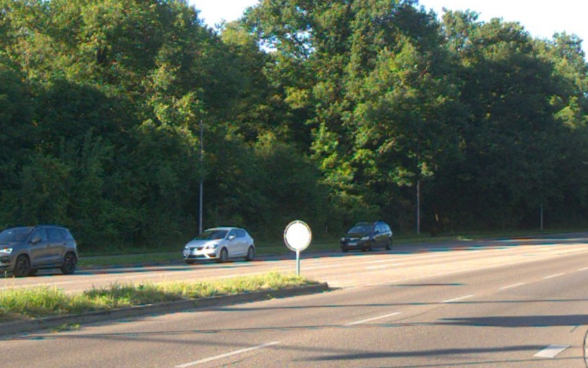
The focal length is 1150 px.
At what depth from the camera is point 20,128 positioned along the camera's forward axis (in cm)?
5418

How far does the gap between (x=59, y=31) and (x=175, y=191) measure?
976cm

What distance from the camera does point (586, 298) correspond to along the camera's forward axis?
24348mm

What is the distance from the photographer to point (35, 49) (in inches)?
2329

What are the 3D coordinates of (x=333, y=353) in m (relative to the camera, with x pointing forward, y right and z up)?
(13.73, 0.46, -1.92)

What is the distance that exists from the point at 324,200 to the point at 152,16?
23.6 m

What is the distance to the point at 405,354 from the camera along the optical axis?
13.6 m

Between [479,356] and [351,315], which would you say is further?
[351,315]

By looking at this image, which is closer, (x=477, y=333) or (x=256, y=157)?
(x=477, y=333)

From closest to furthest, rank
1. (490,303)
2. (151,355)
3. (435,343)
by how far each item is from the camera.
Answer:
(151,355), (435,343), (490,303)

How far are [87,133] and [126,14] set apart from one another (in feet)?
34.3

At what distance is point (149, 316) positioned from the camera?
18.2 meters

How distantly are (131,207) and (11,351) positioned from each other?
44.3 meters

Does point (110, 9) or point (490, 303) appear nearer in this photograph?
point (490, 303)

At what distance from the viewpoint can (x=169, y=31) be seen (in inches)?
2444

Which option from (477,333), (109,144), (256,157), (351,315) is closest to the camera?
(477,333)

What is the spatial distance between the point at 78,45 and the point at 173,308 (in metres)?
41.2

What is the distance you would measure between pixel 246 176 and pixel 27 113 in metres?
16.7

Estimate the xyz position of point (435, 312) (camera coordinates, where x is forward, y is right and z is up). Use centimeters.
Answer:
(1974, 239, -209)

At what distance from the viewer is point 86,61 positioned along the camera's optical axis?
202ft

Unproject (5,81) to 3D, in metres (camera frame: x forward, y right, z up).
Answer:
(53.32, -13.50, 4.55)

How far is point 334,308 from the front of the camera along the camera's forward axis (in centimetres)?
2046

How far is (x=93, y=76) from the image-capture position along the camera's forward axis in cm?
5867
